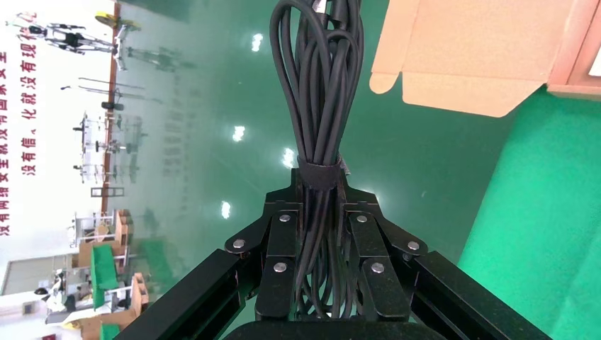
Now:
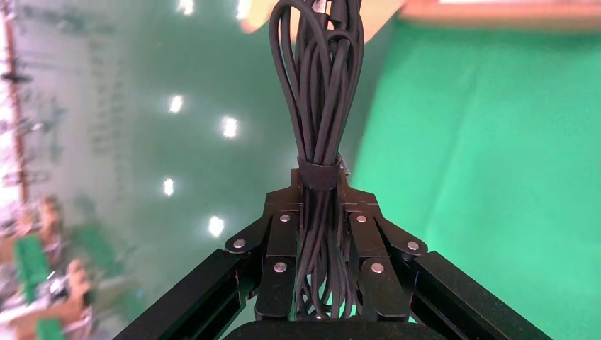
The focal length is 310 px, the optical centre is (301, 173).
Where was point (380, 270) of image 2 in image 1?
on the gripper
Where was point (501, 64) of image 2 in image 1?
out of view
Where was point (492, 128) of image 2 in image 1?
out of view
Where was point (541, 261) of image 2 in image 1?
out of view
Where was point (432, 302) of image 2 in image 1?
on the gripper
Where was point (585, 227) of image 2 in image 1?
out of view
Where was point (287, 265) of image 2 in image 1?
on the gripper
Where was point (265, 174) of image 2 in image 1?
hidden
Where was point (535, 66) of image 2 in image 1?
out of view
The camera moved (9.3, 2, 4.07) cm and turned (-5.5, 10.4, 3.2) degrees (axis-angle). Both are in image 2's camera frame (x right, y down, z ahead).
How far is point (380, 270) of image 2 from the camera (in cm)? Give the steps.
Same point in image 1: it moves with the camera, so can't triangulate
Estimated depth ≈ 9.3 cm
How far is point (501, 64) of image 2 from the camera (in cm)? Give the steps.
Same point in image 1: out of view, so can't triangulate
Estimated depth ≈ 29.6 cm
